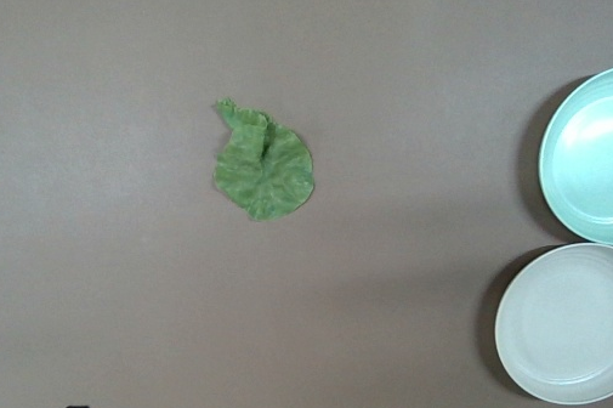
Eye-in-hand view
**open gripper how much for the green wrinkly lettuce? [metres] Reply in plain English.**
The true width of the green wrinkly lettuce is 0.108 m.

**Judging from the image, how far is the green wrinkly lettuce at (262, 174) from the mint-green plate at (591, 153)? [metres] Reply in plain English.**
A string stretched from the green wrinkly lettuce at (262, 174) to the mint-green plate at (591, 153) would measure 0.378 m.

